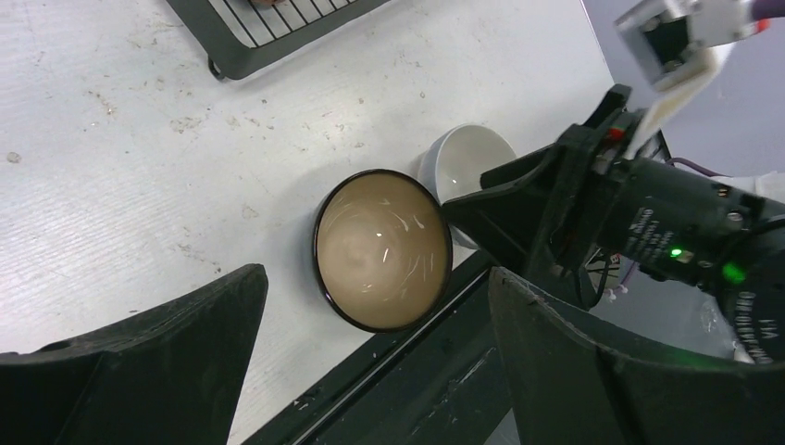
jaw tip to the brown bowl located at 382,243 distance: 213 mm
